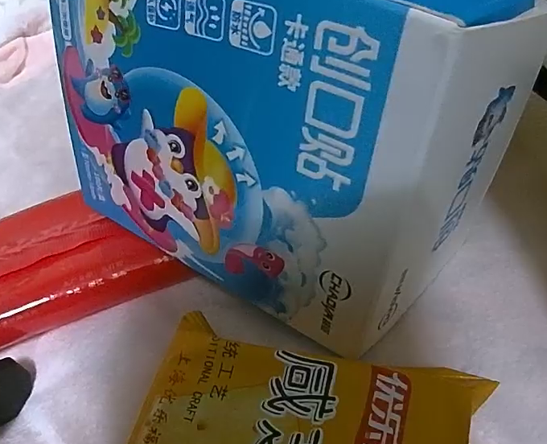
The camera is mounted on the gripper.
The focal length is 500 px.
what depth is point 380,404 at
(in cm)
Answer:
8.9 centimeters
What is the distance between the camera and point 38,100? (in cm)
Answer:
25.8 centimeters
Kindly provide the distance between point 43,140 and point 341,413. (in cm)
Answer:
19.7 centimeters
